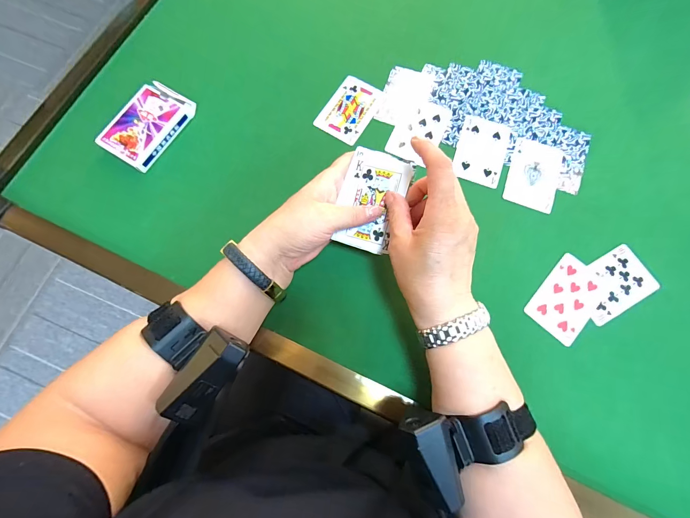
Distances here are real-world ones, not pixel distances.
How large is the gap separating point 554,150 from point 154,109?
1.564ft

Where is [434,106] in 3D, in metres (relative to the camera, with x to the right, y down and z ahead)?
(0.112, -0.192, 0.400)

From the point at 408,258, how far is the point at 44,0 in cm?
189.0

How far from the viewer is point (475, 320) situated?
0.265 metres

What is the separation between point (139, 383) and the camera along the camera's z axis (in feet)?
0.787

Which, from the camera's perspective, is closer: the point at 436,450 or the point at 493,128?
the point at 436,450

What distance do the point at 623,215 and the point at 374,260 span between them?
30.5 cm

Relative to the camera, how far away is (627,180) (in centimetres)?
38.8

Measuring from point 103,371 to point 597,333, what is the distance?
0.460 metres

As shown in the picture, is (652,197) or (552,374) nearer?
(552,374)

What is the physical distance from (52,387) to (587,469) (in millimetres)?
470

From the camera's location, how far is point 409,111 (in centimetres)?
39.7

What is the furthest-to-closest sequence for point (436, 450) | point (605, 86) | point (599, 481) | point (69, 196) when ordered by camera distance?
point (605, 86), point (69, 196), point (599, 481), point (436, 450)

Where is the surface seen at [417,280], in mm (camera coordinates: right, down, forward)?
(59, 17, 260)

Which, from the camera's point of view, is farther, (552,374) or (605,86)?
(605,86)

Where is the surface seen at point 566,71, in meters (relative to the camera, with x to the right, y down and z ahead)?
(0.307, -0.260, 0.442)

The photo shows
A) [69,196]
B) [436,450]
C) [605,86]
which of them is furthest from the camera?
[605,86]

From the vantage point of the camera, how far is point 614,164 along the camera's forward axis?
39.4cm

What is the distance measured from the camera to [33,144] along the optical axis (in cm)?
37.4

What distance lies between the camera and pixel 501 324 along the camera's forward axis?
0.349 m

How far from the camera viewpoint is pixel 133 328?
0.263m

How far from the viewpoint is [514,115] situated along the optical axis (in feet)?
1.307

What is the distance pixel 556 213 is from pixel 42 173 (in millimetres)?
597
